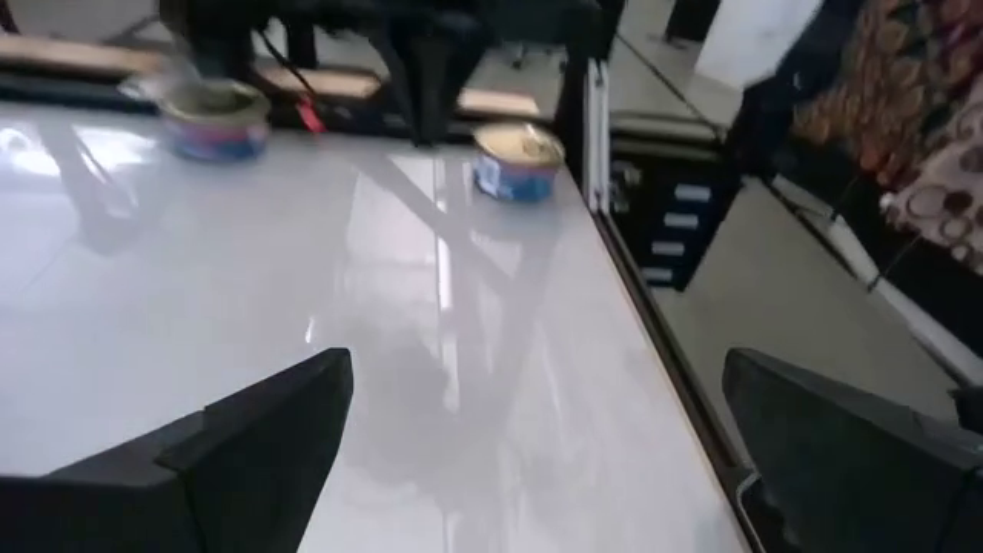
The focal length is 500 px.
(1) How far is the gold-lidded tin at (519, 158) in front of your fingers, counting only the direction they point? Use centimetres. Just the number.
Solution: 37
